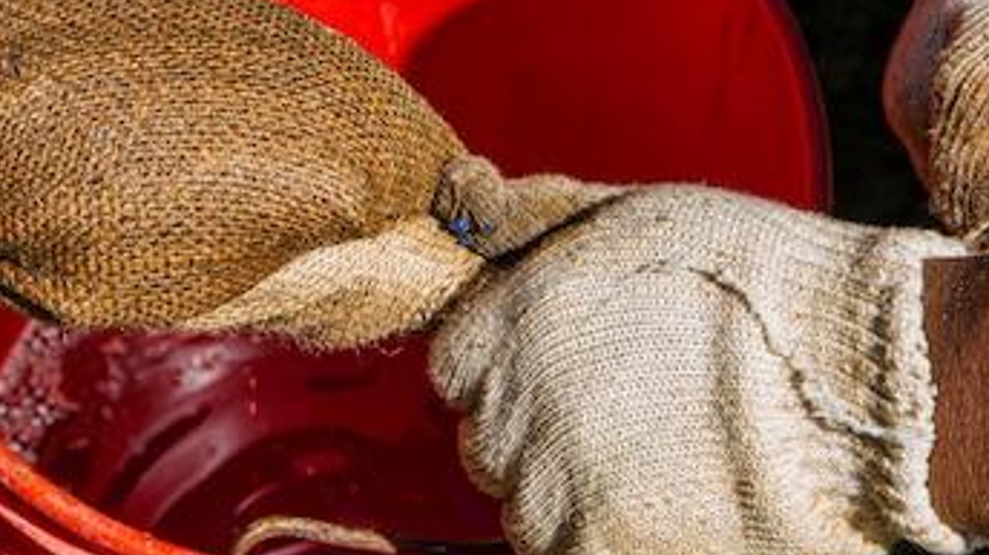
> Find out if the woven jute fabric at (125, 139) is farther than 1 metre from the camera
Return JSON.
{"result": false}
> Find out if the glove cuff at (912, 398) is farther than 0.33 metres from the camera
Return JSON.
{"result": true}
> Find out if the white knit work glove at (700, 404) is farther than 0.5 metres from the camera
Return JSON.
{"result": true}
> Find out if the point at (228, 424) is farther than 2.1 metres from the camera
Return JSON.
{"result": false}
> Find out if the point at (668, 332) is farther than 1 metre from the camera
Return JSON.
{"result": false}
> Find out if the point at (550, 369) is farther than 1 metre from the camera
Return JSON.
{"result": false}
